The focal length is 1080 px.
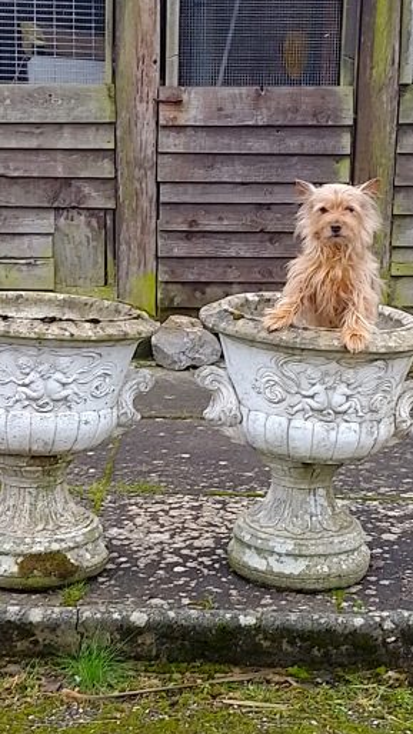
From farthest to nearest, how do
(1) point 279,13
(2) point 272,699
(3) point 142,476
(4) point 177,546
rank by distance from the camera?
(1) point 279,13
(3) point 142,476
(4) point 177,546
(2) point 272,699

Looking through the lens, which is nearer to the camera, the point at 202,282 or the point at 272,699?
the point at 272,699

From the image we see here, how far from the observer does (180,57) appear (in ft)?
22.1

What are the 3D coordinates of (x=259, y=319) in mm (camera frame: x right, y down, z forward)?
(171, -154, 3511)

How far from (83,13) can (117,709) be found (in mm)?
4838

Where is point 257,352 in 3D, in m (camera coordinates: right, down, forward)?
(0.16, -0.05, 3.43)

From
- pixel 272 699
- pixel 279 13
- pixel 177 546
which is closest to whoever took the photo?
pixel 272 699

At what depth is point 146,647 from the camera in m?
3.33

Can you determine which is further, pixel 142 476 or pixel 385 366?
pixel 142 476

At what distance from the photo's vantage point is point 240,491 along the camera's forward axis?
4550mm

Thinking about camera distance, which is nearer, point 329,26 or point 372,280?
point 372,280

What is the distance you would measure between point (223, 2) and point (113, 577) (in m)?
4.26

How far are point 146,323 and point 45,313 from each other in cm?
53

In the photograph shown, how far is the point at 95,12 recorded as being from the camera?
22.0ft

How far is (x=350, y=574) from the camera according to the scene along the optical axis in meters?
3.57

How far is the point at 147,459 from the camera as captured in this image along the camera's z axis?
4.97 m

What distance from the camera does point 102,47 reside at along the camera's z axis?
22.2 feet

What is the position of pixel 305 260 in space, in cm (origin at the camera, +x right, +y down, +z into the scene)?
(32, -34, 353)

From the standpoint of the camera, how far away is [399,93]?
6.70 metres

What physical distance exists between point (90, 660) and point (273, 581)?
677 millimetres

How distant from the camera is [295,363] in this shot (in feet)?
11.0

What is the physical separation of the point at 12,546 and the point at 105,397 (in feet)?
1.89

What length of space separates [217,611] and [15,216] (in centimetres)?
407
